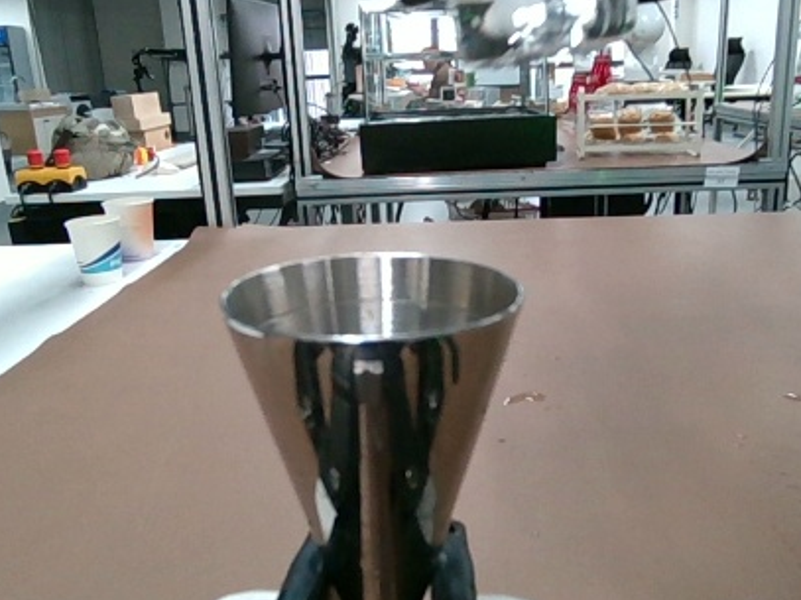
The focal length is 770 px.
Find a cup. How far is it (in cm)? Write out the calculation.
Location: (134, 211)
Opposite edges: (127, 197), (130, 260)
Span in pixels = sqrt((130 - 127)**2 + (260 - 197)**2) = 63 px
True span ~ 9.2 cm
Depth = focal length * true span / span in pixels = 770 * 9.2 / 63 = 112.4 cm
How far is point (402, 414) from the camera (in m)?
0.113
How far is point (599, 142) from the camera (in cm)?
208.0
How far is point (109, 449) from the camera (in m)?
0.542
